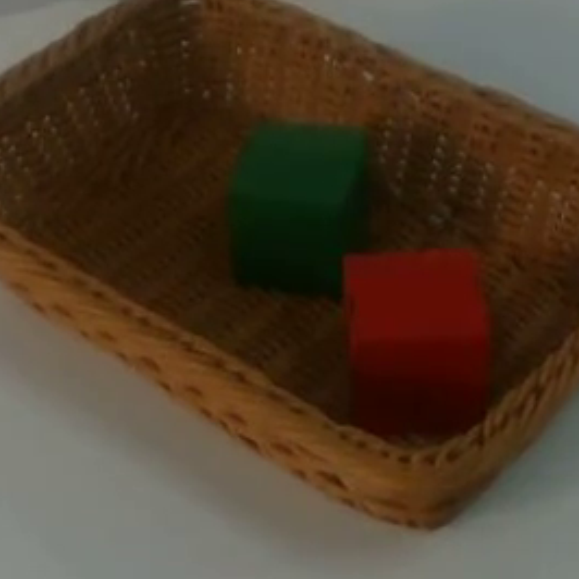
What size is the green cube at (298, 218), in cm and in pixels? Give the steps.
True size ≈ 6.8 cm
Endpoints: (298, 125), (298, 292)
Apparent size = 292 − 125 = 167 px
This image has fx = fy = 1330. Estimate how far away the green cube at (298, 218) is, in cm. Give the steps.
Distance = focal length × true size / apparent size = 1330 × 6.8 / 167 = 54.2 cm
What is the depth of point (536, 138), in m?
0.542
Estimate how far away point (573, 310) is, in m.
0.548
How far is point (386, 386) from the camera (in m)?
0.485
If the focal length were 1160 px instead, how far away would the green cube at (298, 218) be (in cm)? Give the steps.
Distance = focal length × true size / apparent size = 1160 × 6.8 / 167 = 47.2 cm
